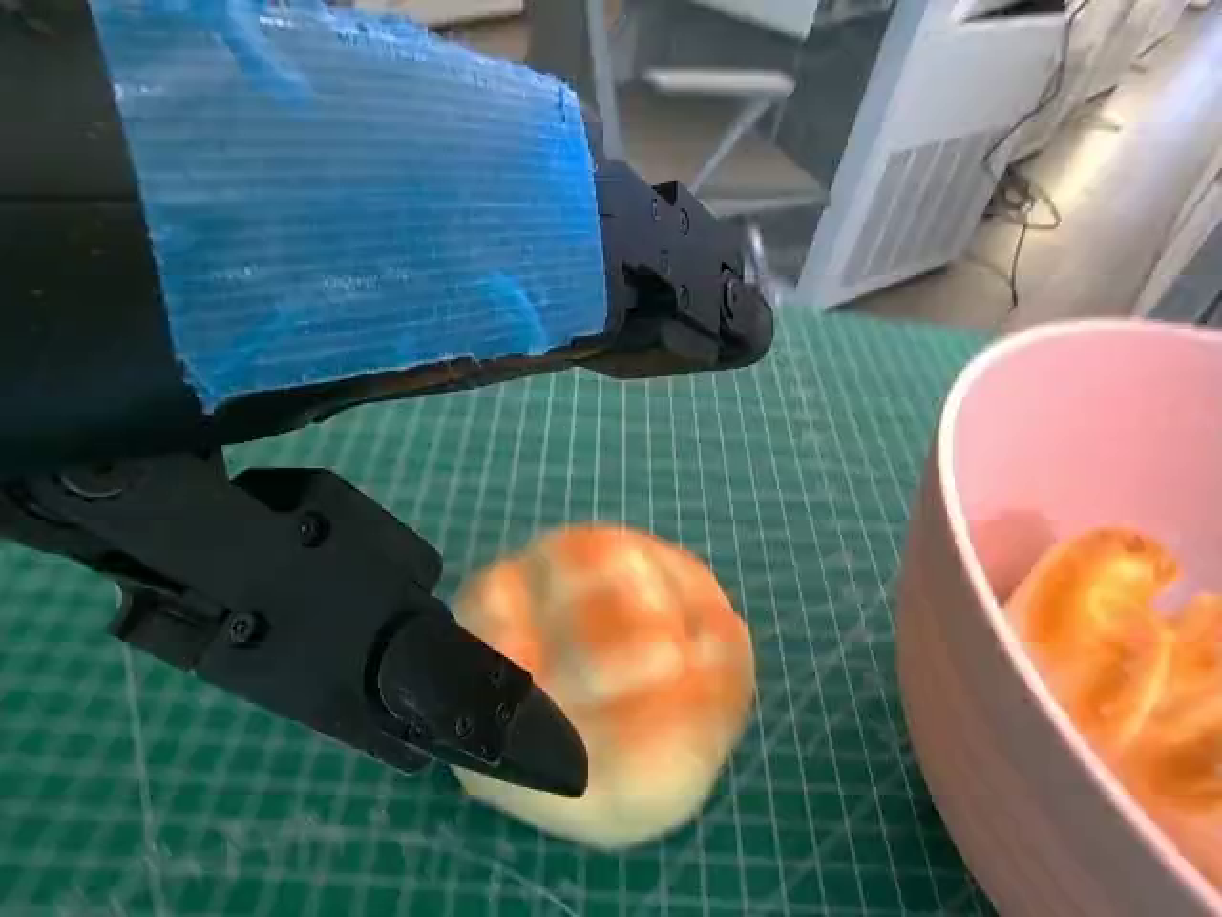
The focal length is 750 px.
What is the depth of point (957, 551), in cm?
12.8
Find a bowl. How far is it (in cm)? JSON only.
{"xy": [1083, 425], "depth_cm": 21.2}
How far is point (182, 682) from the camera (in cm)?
19.1
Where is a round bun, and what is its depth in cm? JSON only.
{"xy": [625, 629], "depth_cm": 16.8}
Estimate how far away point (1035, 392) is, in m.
0.197
